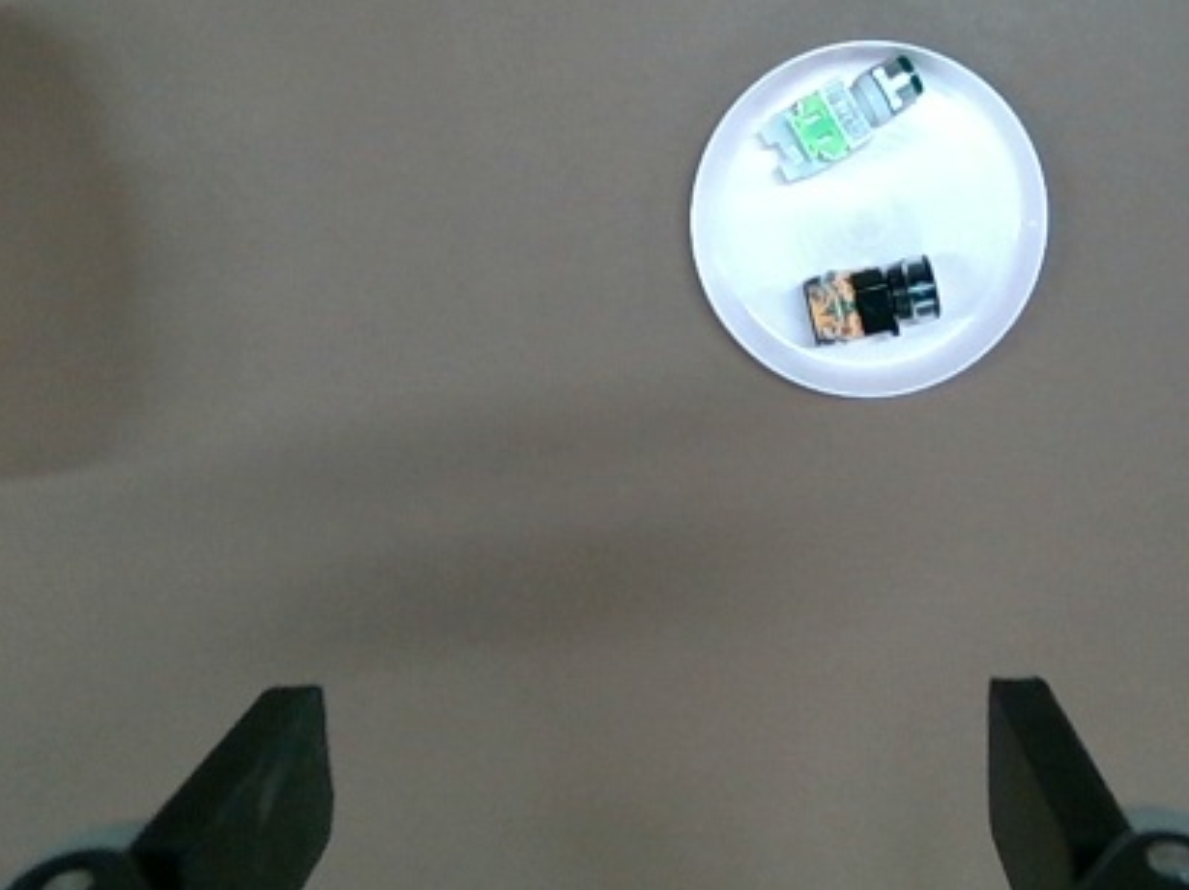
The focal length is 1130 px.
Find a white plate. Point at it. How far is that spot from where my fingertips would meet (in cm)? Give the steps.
Where the fingertips would meet: pixel (657, 702), depth ≈ 16.4 cm
White plate: pixel (946, 186), depth ≈ 59.1 cm
Ahead = object depth - fingertip depth = 59.1 - 16.4 = 42.7 cm
Right of the fingertips ≈ 12.4 cm
Down from the fingertips ≈ -11.6 cm
Straight-line distance = √(ahead² + right² + down²) = √(42.7² + 12.4² + (-11.6)²) = 46.0 cm
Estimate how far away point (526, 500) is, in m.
0.616
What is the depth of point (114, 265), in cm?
61.1
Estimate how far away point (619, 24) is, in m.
0.593
